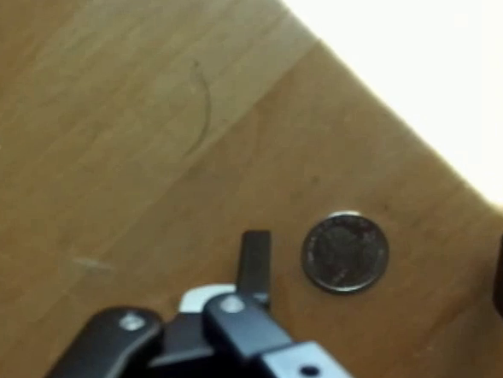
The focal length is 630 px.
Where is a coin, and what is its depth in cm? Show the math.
Position in the image: (345, 254)
Opposite edges: (302, 253), (388, 253)
Apparent size = 388 - 302 = 86 px
True size ≈ 2.4 cm
Distance from the camera = focal length · true size / apparent size = 630 · 2.4 / 86 = 17.6 cm
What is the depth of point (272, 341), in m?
0.108
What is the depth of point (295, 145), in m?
0.166
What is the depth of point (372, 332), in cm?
18.4
